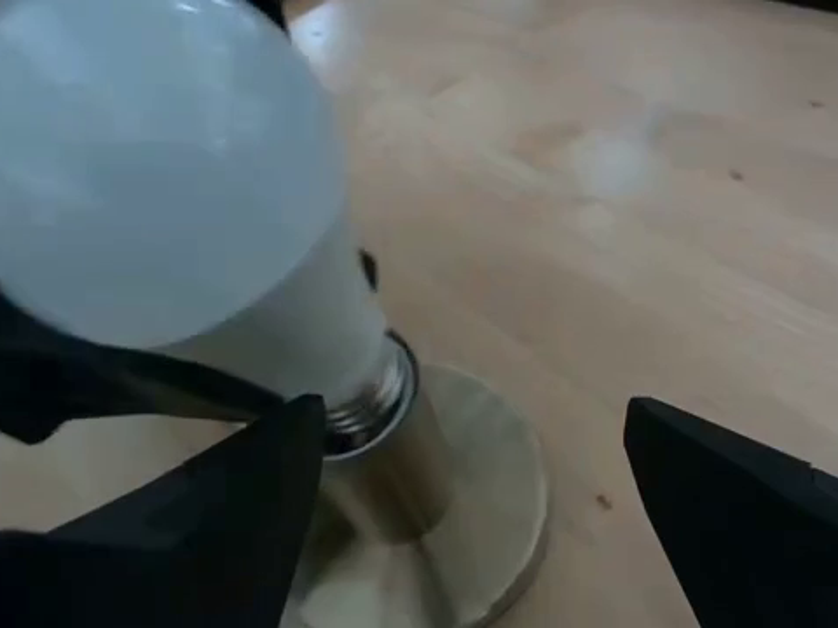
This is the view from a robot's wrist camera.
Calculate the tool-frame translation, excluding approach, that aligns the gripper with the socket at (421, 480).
1.2 centimetres left and 4.1 centimetres down.
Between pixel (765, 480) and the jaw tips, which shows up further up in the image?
The jaw tips.
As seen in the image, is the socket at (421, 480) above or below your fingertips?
Below.
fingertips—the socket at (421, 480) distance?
5.4 centimetres.
